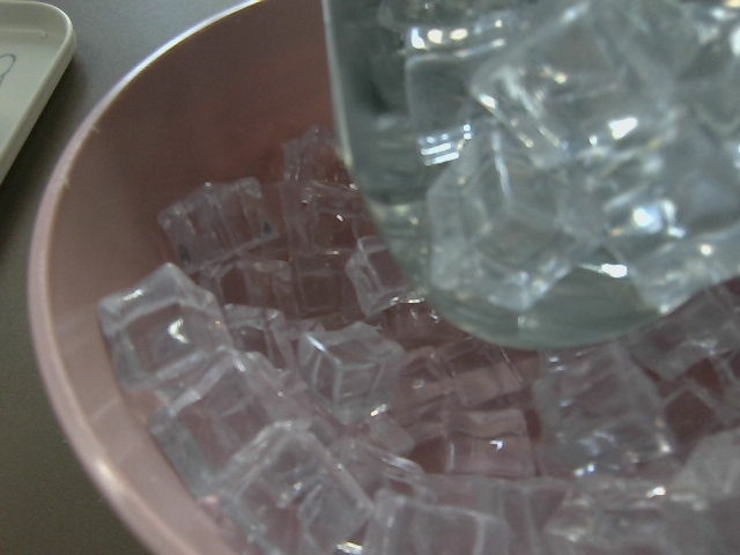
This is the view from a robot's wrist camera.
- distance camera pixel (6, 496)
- Depth: 18.4 centimetres.
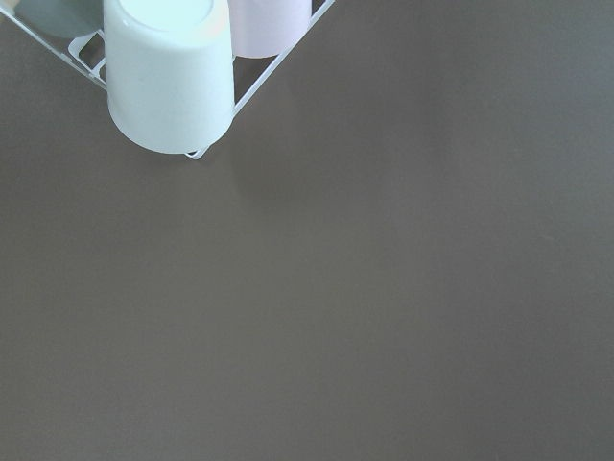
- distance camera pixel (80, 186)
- Depth: 36.6 centimetres.
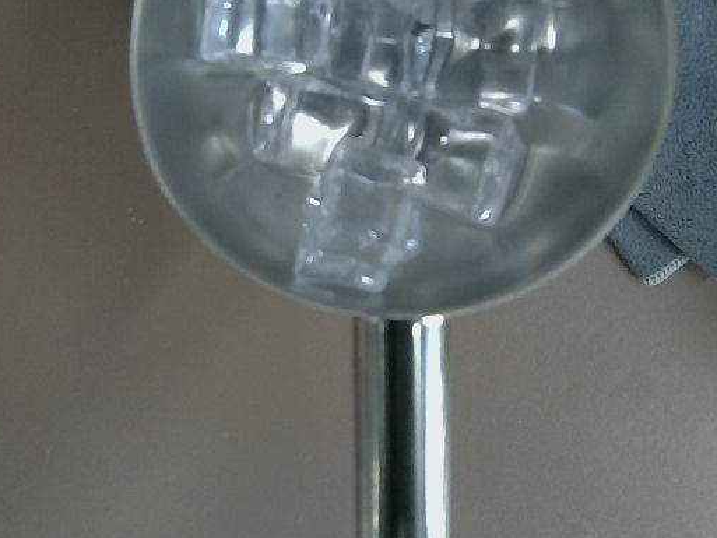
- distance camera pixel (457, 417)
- Depth: 32.0 centimetres.
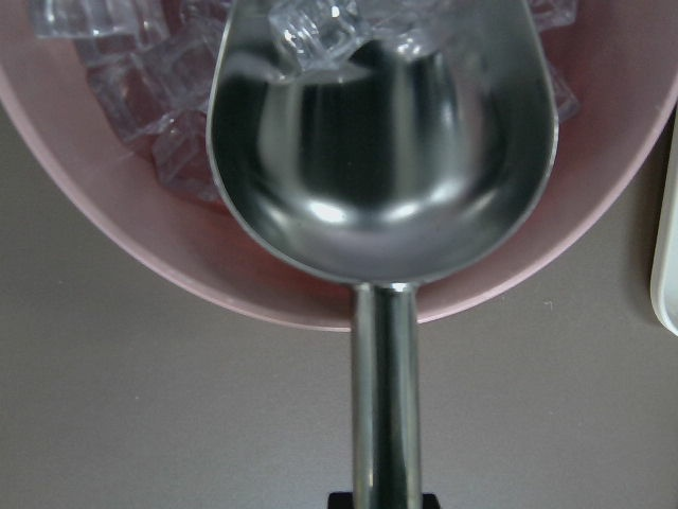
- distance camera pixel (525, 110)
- Depth: 13.8 centimetres.
